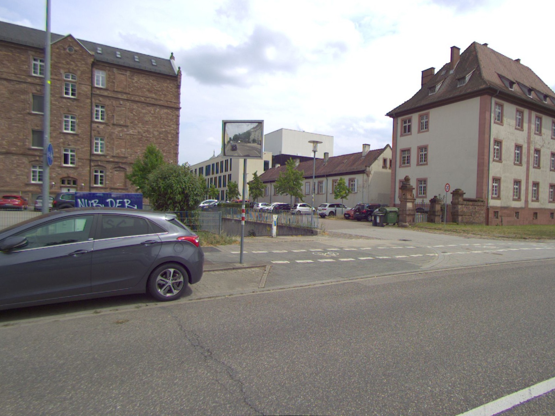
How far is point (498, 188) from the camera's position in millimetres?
31066

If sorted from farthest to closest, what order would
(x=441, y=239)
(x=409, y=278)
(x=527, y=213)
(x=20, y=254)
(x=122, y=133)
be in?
(x=122, y=133) → (x=527, y=213) → (x=441, y=239) → (x=409, y=278) → (x=20, y=254)

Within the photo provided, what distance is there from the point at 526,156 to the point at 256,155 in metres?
36.0

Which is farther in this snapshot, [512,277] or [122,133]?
[122,133]

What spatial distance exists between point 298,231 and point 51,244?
42.0 ft

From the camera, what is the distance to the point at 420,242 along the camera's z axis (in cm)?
1419

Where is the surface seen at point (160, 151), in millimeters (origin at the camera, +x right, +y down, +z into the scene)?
(-13194, -6102, 39227)

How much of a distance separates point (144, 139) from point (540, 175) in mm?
46611

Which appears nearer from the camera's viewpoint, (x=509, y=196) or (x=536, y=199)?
(x=509, y=196)

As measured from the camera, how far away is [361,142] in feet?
153

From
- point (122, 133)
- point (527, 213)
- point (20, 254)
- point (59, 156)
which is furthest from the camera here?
point (122, 133)

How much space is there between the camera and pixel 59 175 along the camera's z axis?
133 ft

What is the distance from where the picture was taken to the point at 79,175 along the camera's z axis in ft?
136

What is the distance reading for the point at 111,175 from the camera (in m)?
43.4

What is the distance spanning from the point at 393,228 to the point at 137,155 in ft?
94.8

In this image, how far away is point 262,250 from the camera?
1038 centimetres

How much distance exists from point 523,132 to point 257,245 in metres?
34.4

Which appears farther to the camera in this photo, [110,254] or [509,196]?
[509,196]

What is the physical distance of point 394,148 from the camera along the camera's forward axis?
38311mm

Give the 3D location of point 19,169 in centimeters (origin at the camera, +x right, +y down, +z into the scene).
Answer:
(-2840, -414, 3920)

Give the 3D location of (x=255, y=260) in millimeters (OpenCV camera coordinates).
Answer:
(-540, 1298, 8786)

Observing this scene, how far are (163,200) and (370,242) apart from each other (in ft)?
27.0

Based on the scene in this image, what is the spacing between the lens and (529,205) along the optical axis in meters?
34.2
